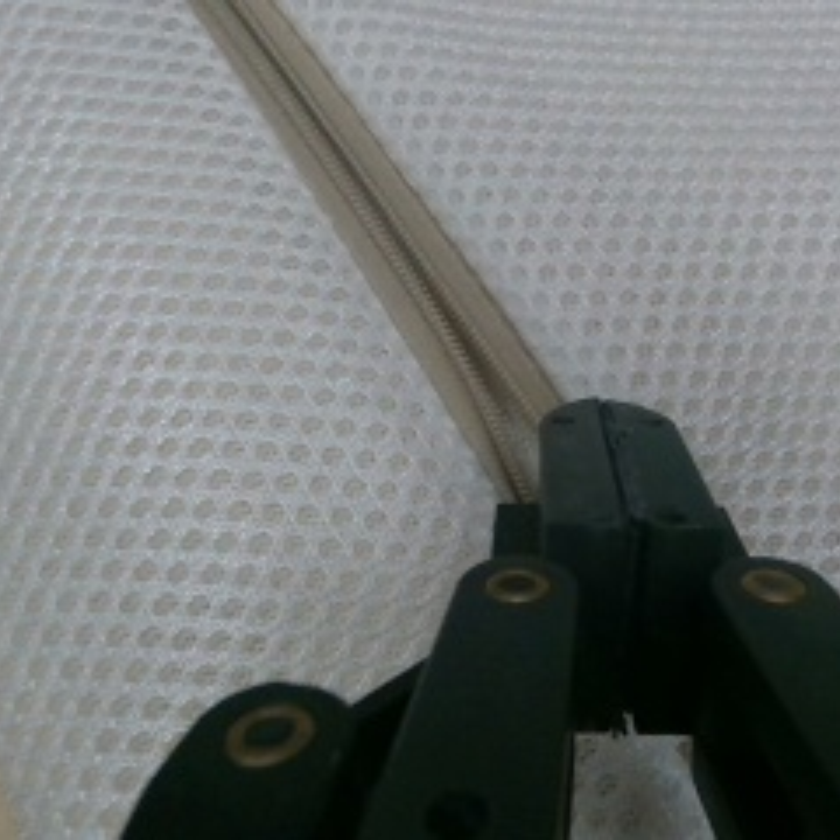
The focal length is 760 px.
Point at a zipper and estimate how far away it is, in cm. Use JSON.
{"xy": [372, 211], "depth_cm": 12.3}
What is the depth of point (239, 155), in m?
0.124
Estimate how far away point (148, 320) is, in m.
0.116
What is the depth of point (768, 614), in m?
0.063
